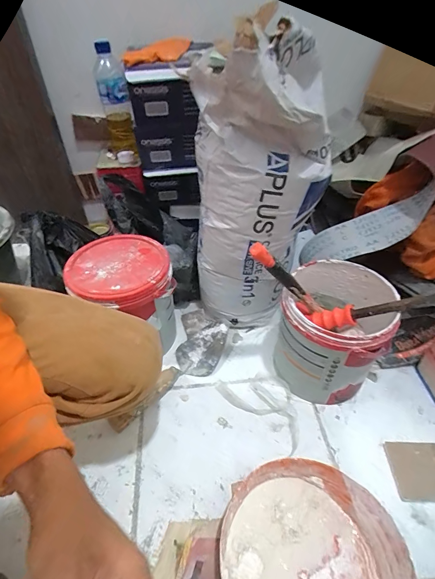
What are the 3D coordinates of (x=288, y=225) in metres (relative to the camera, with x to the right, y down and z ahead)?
(0.119, -0.107, 0.535)

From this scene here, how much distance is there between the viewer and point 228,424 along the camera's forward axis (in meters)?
0.550

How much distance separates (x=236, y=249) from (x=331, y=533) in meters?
0.432

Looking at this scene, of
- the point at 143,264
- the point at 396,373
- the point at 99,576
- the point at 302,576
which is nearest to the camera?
the point at 99,576

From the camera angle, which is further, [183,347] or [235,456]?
[183,347]

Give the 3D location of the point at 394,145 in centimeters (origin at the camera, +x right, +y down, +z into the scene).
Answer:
(42.7, -34.7, 77.8)

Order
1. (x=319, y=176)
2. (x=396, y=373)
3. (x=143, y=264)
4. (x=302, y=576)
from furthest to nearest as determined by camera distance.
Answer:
(x=396, y=373) → (x=143, y=264) → (x=319, y=176) → (x=302, y=576)

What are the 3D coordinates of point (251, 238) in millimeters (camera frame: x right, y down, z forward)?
(56, -84, 530)

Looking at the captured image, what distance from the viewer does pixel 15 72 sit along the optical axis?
2.205ft

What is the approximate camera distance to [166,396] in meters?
0.589

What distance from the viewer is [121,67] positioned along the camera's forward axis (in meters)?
0.664

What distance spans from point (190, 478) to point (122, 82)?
762 millimetres

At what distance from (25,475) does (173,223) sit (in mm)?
637

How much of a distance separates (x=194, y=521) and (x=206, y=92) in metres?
0.601

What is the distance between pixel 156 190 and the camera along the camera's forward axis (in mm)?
818

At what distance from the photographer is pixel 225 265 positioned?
590 millimetres

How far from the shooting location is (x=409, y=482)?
1.574ft

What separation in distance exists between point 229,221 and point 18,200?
0.636 metres

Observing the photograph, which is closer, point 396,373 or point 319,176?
point 319,176

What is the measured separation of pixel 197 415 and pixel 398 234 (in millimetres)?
491

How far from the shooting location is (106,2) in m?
0.630

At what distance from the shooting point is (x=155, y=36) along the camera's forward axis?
58.2cm

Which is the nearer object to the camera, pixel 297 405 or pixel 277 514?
pixel 277 514
